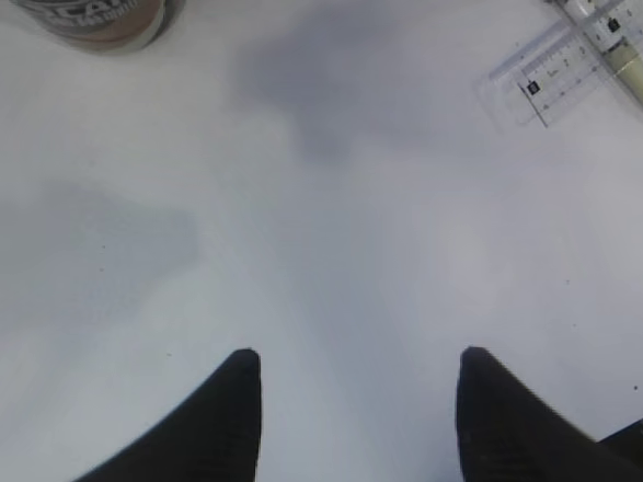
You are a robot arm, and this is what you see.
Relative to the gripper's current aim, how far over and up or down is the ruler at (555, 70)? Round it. I'd say 4 in right and 2 in up.
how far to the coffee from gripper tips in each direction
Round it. Roughly 4 in left, 3 in up and 4 in forward.
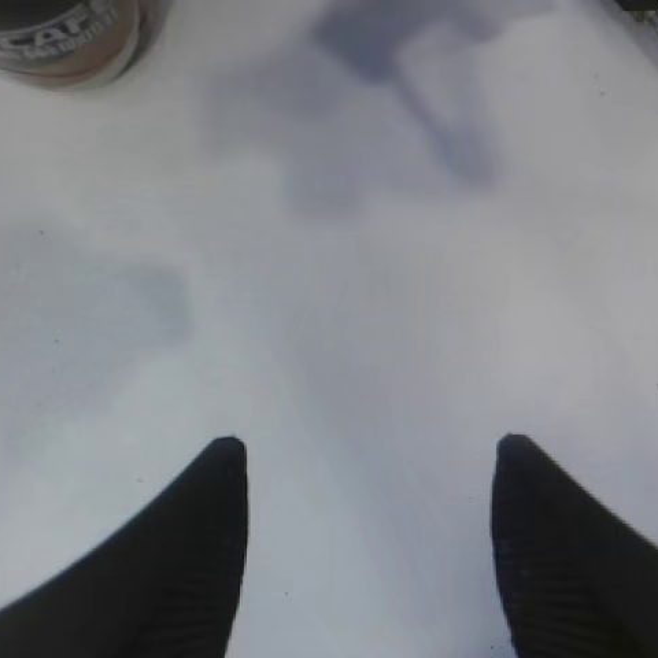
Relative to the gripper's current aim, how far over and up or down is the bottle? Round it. I'd say 3 in left and 3 in up.
